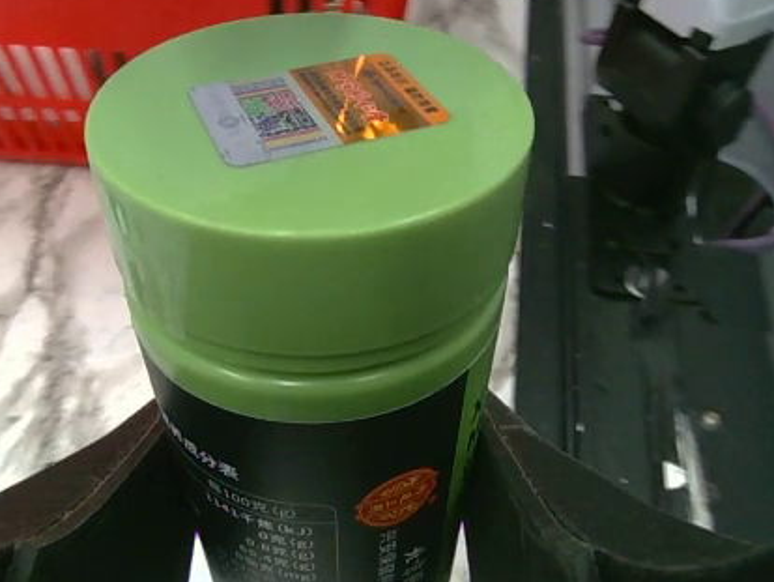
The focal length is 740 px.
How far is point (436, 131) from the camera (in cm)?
7.5
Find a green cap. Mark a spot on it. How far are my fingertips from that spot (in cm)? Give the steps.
Where the fingertips would meet: at (332, 402), depth ≈ 14.9 cm
Green cap: at (266, 244), depth ≈ 6.4 cm
Forward = object depth − fingertip depth = 6.4 − 14.9 = -8.5 cm
Right of the fingertips ≈ -0.2 cm
Down from the fingertips ≈ -2.5 cm
Distance = √(forward² + right² + down²) = √((-8.5)² + (-0.2)² + (-2.5)²) = 8.9 cm
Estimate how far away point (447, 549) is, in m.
0.124
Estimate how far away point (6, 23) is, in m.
0.408
